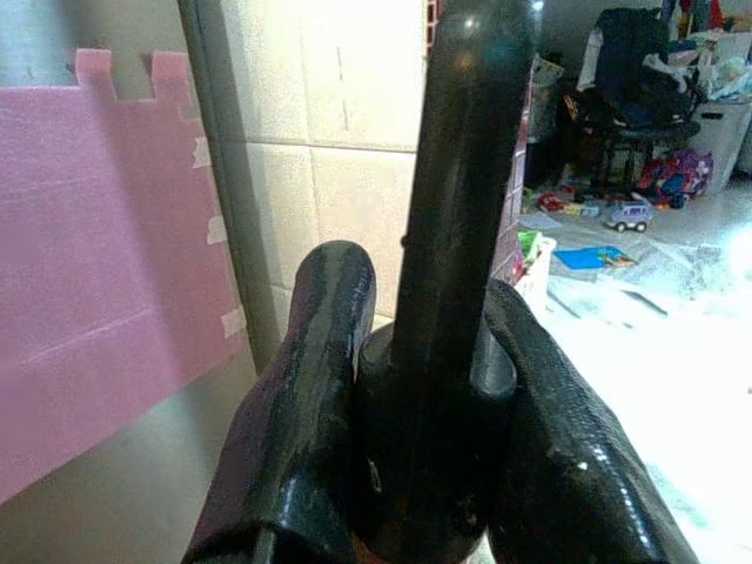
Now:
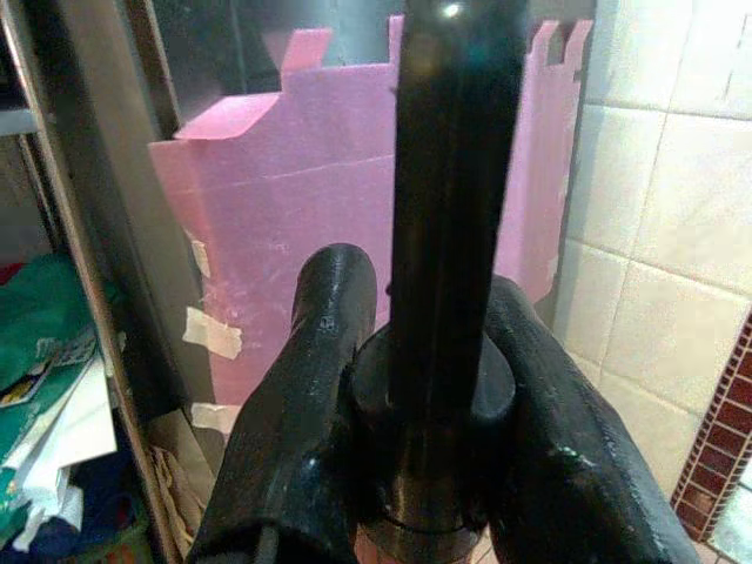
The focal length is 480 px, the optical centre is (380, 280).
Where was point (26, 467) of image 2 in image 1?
out of view
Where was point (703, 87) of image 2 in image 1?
[330, 119]
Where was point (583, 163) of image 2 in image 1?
[259, 203]
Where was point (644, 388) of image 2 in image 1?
hidden
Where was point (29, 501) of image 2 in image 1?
out of view
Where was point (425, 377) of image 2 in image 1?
on the gripper
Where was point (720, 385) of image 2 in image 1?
hidden
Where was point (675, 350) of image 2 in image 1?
hidden
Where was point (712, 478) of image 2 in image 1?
hidden
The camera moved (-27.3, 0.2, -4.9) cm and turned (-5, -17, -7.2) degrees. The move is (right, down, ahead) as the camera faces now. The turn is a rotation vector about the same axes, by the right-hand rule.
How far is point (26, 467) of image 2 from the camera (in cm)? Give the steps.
Same point in image 1: out of view, so can't triangulate
Depth ≈ 54.0 cm
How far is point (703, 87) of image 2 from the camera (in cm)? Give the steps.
Same point in image 1: (330, 119)
Lens distortion: small
With the camera's turn undone = (330, 119) rotated by (5, 17, 7.2) degrees = (499, 71)
Shift in x = 499 - 703 = -204 px
Pixels from centre = 499 - 380 = 119 px
Depth = (focal length * move right - pixels from centre * move ahead) / shift = (480 * (-27.3) - 119 * (-4.9)) / (-204) = (-13104 - (-583.1)) / (-204) = -12520.9 / (-204) = 61.4 cm
